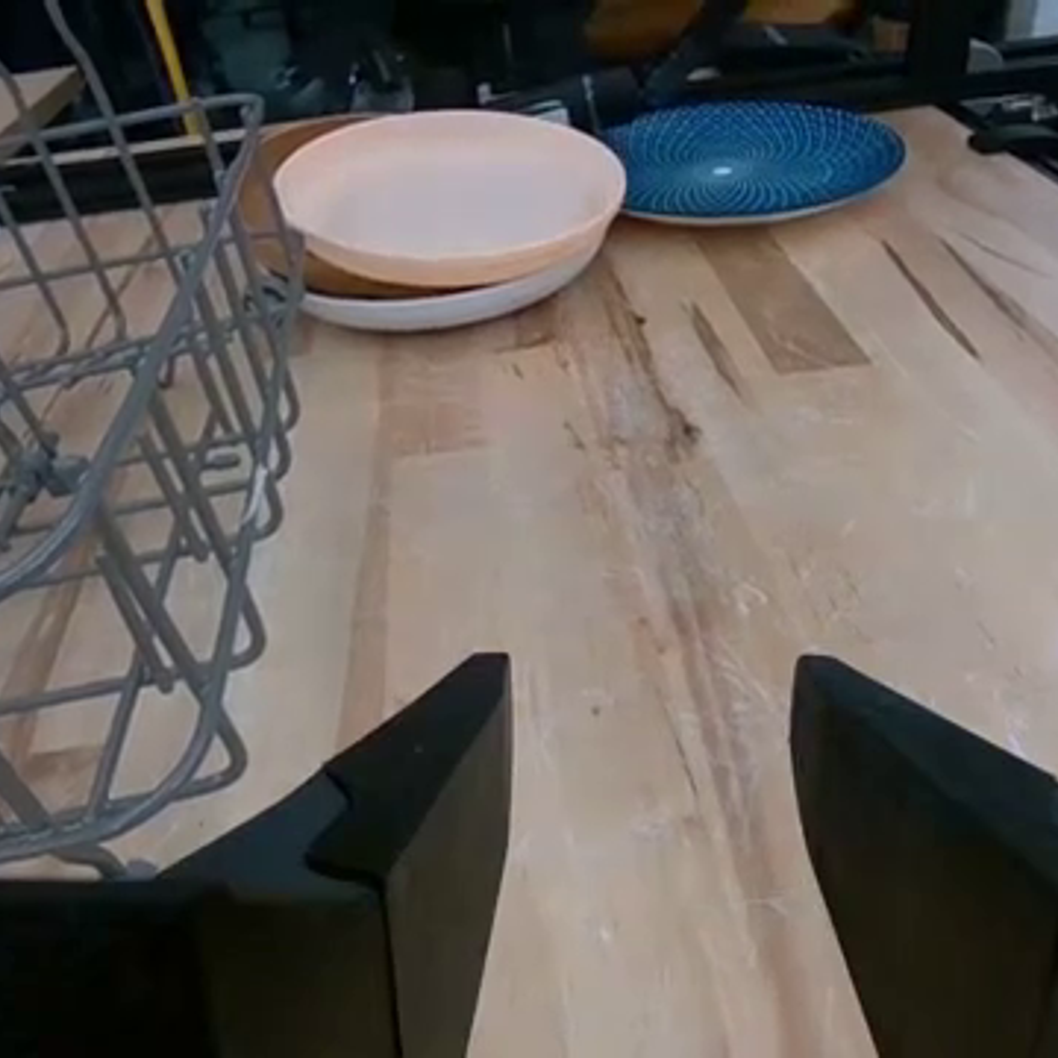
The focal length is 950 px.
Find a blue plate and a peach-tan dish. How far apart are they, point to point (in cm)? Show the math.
Blue plate: pixel (730, 163), depth: about 60.0 cm
Peach-tan dish: pixel (445, 195), depth: about 55.4 cm
Gap across the image: about 17.9 cm
Depth gap = 60.0 - 55.4 = 4.6 cm
Total distance = sqrt(gap across the image^2 + depth gap^2) = sqrt(17.9^2 + 4.6^2) = 18.5 cm
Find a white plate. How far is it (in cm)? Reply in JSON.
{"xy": [468, 307], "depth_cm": 46.5}
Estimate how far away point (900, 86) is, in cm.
66.3
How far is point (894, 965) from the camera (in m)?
0.078
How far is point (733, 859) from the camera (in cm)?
24.9
